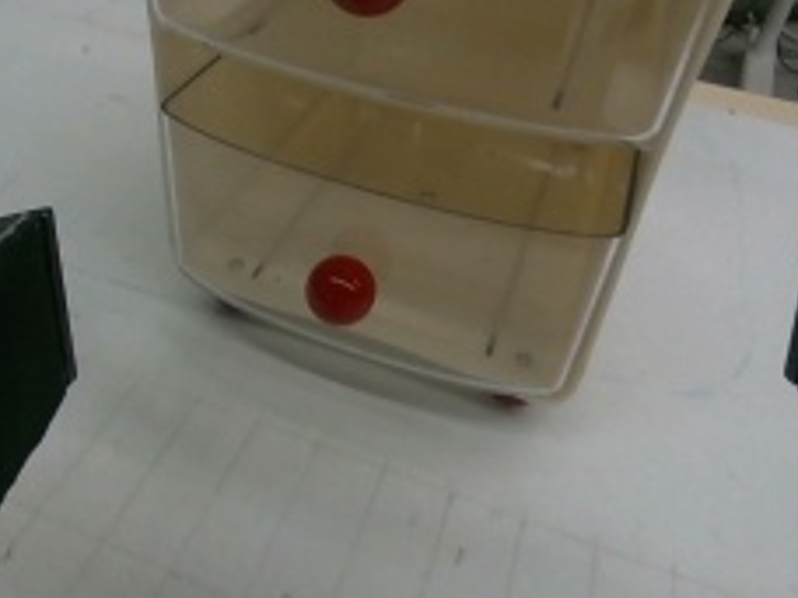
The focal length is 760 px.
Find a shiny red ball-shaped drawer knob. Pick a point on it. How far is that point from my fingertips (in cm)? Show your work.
Where the fingertips would meet: pixel (405, 264), depth ~ 11.2 cm
Shiny red ball-shaped drawer knob: pixel (337, 285), depth ~ 18.1 cm
Ahead = object depth - fingertip depth = 18.1 - 11.2 = 6.9 cm
Right of the fingertips ~ -1.0 cm
Down from the fingertips ~ 1.0 cm
Total distance = sqrt(ahead**2 + right**2 + down**2) = sqrt(6.9**2 + (-1.0)**2 + 1.0**2) = 7.0 cm
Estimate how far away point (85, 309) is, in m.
0.247
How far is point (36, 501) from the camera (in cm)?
19.4
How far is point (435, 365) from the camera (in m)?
0.209
